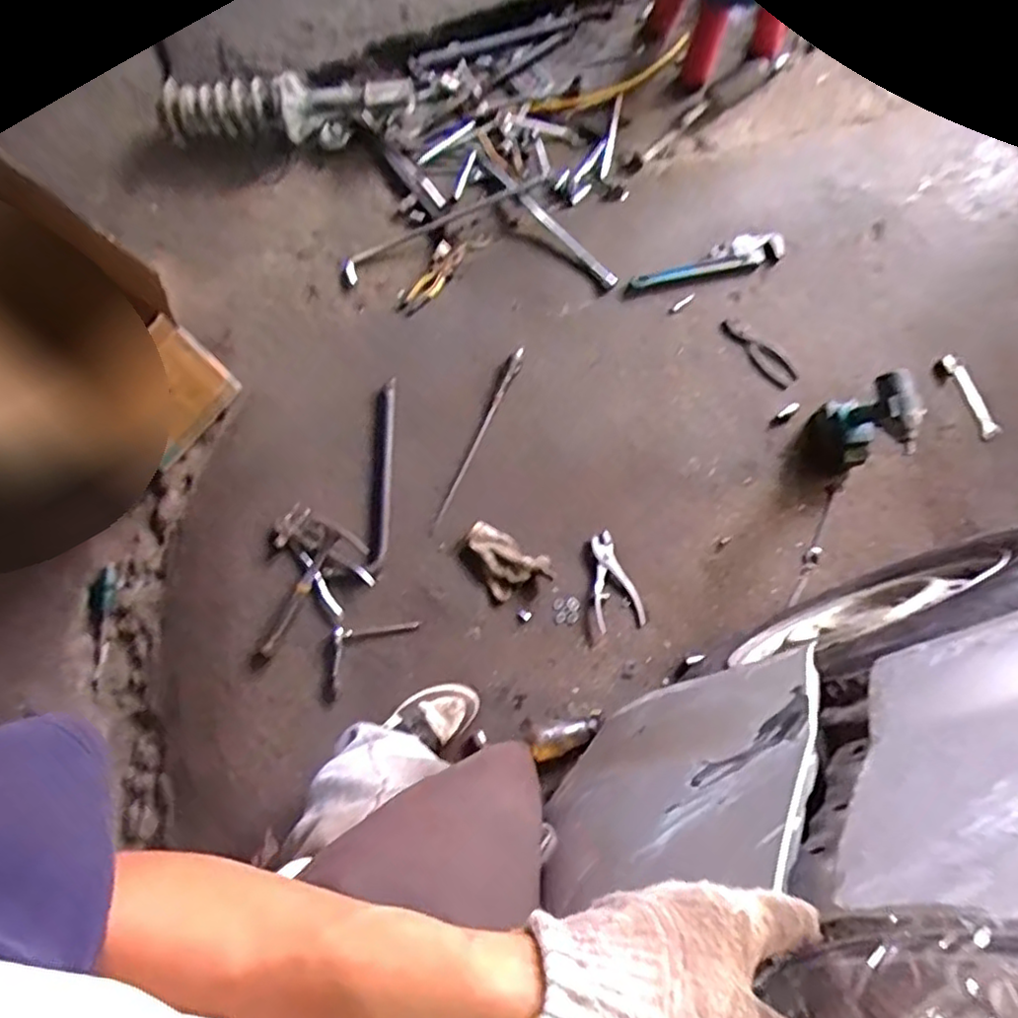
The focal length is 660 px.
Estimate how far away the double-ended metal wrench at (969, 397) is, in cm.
142.6
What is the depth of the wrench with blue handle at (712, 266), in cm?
146.2
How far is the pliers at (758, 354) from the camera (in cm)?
144.3
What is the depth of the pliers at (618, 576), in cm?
135.9
